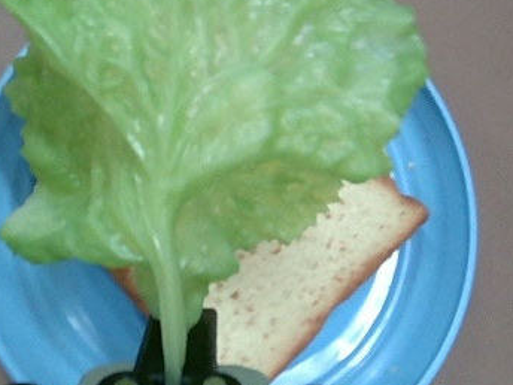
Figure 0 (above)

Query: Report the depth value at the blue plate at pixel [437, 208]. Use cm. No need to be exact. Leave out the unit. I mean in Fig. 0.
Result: 25
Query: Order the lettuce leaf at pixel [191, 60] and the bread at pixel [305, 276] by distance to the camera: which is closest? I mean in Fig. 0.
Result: lettuce leaf
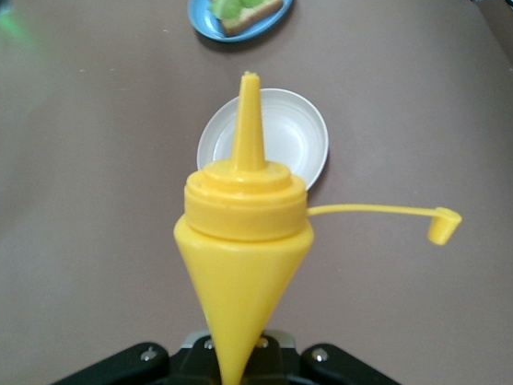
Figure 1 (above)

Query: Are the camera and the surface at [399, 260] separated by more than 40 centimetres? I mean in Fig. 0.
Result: no
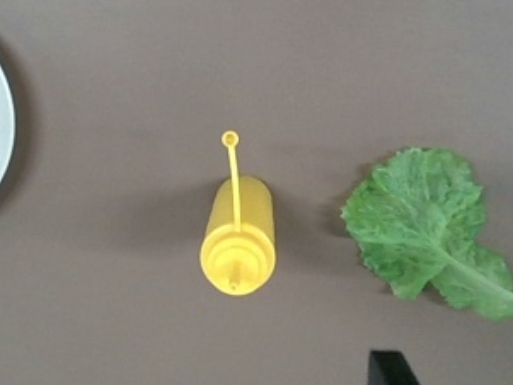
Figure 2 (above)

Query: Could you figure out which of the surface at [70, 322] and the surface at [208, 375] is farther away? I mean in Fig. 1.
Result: surface at [70, 322]
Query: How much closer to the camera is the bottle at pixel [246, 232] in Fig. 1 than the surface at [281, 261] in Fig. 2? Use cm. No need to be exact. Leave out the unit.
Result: 47
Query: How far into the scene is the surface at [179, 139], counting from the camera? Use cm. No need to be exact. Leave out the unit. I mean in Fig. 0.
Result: 13
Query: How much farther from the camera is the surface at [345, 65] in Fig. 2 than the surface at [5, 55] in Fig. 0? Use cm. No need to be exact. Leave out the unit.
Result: 29
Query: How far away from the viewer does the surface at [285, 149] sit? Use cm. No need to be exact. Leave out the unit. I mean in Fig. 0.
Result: 13
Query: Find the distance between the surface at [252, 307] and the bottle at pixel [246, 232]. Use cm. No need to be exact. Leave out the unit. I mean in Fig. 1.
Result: 2
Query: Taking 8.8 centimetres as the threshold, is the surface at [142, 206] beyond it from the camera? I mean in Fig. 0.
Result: yes
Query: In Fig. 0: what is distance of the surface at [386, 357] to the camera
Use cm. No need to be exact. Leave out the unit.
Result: 24
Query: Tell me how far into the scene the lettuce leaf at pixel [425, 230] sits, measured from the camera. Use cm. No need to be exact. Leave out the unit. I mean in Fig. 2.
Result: 54
